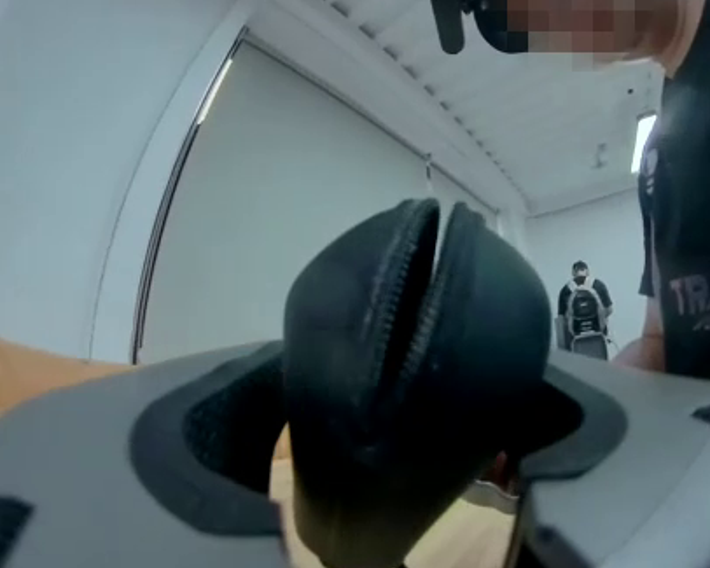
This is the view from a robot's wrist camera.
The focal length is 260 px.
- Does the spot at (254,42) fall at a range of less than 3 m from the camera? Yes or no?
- yes
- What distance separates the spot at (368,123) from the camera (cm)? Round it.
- ~162 cm
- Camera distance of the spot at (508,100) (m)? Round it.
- ~1.67 m
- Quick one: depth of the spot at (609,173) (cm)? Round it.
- ~252 cm
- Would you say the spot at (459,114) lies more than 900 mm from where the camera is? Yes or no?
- yes
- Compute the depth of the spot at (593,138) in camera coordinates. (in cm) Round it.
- ~192 cm
